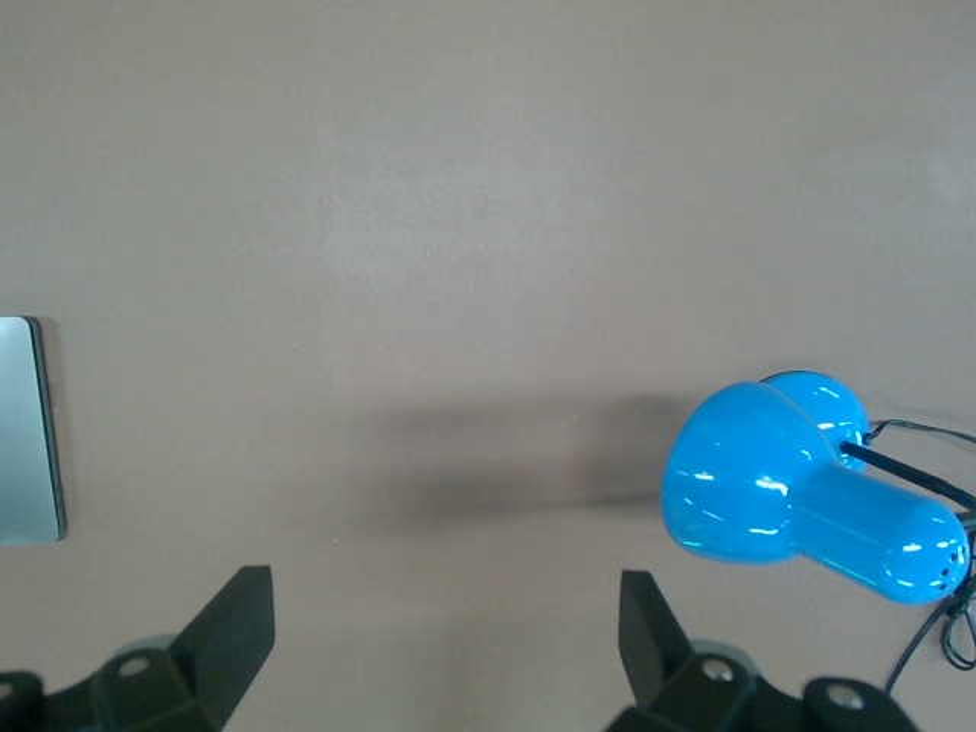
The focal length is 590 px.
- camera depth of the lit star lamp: not found
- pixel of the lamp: <807, 497>
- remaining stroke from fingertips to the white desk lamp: white desk lamp not found
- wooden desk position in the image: not in frame
